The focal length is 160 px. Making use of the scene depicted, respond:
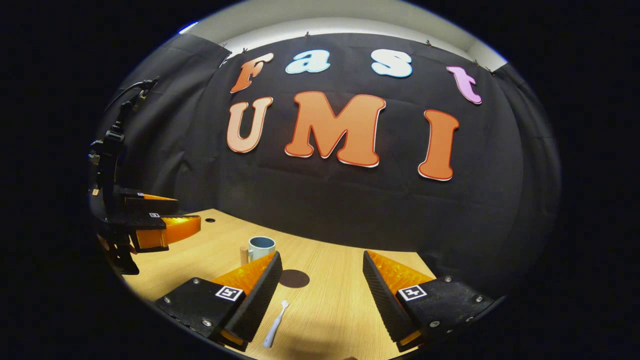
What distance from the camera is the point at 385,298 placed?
0.226 ft

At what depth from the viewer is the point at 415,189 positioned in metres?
0.501

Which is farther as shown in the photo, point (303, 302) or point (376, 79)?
point (376, 79)

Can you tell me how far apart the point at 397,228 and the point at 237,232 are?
0.646m

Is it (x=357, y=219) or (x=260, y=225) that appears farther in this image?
(x=260, y=225)

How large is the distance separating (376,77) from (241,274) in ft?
2.410

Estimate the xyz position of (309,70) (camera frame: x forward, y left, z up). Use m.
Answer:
(0.544, 0.056, 0.581)

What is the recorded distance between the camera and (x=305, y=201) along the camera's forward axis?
0.630 meters

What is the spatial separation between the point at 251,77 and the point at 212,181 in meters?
0.702

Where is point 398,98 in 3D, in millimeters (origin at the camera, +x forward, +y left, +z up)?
(465, -282, 363)

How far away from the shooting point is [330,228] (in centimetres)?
62.3

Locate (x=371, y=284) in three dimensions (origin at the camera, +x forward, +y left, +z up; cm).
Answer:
(10.2, -4.0, -9.3)

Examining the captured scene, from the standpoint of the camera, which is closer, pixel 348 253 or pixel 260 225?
pixel 348 253

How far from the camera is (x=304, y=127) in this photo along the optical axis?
57.4 centimetres

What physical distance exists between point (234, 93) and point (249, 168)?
525 mm

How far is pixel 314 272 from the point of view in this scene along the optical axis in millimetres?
404

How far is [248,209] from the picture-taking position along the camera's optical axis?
0.717 metres

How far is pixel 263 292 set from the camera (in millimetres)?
82

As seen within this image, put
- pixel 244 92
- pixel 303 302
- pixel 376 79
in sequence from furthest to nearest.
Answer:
pixel 244 92, pixel 376 79, pixel 303 302

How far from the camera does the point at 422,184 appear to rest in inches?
19.27

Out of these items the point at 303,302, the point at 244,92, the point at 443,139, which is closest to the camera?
the point at 303,302

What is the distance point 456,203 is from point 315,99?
71.8 cm

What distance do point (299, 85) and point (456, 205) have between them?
0.850 m
